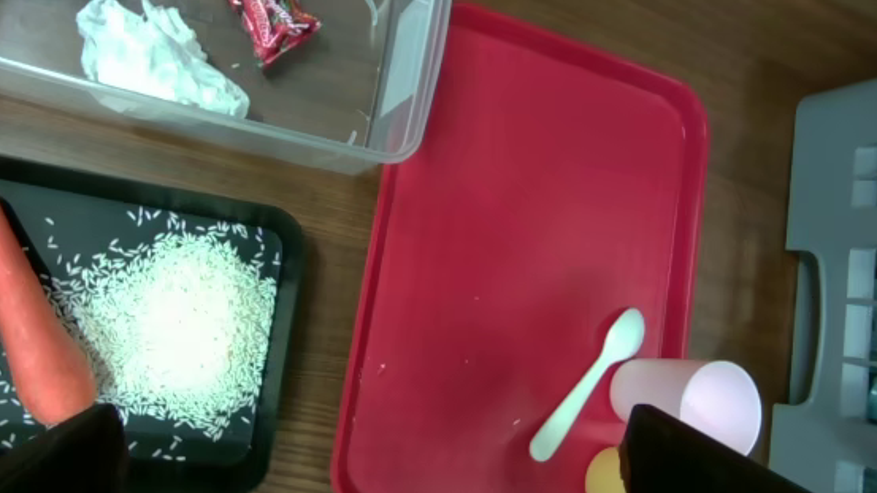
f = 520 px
how much further forward from the jaw tips to the white spoon at <625, 333>
=> 29.0 centimetres
Does aligning the hand with the white spoon at <625, 333> involve moving right? (Y/N)
=> Y
